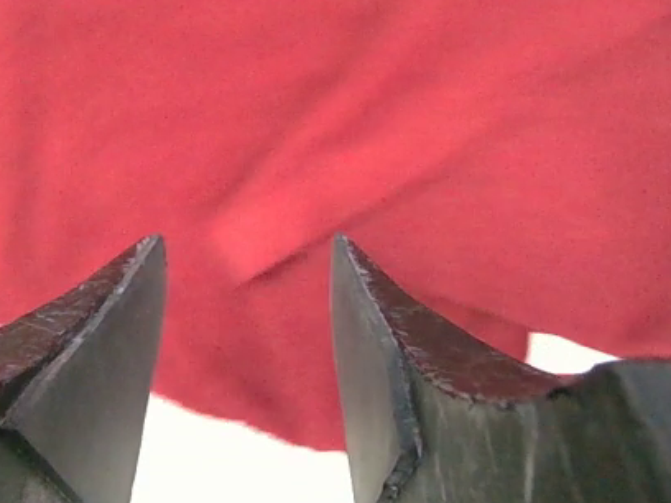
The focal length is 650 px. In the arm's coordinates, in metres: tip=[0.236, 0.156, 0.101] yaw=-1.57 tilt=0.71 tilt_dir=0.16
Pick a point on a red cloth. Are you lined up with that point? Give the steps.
Red cloth: at (458, 27)
Where the gripper would land, going straight down: (287, 181)
Error right in the picture ≈ 0.057 m
Error up in the picture ≈ 0.055 m
Picture right, in the arm's axes = (cos(yaw), sin(yaw)) = (cos(-1.57), sin(-1.57)) = (0.001, -1.000)
Picture up, in the arm's axes = (-sin(yaw), cos(yaw)) = (1.000, 0.001)
Move = error right × picture right + error up × picture up = 0.057 × (0.001, -1.000) + 0.055 × (1.000, 0.001) = (0.055, -0.057) m
Goal = tip + move = (0.236, 0.156) + (0.055, -0.057) = (0.291, 0.099) m
Length of the move = √(0.055² + (-0.057)²) = 0.079 m
Lined up (within 0.02 m)? 0.079 ≥ 0.02, so no
